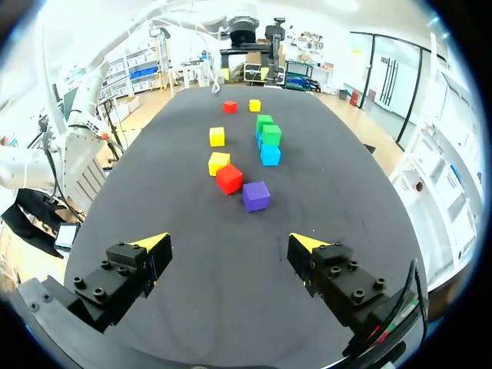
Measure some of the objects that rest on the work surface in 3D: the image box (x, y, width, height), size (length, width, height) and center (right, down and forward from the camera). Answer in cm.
1. purple cube: [242, 181, 29, 31]; [3.3, 3.1, 3.0]; [1.3, 2.0, 23.2] cm

